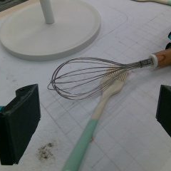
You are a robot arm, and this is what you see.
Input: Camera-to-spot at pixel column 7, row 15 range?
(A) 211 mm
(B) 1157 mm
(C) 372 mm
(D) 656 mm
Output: (C)
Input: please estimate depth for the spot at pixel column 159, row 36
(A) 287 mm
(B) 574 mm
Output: (A)
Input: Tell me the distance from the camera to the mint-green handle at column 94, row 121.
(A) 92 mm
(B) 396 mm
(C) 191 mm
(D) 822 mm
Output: (C)
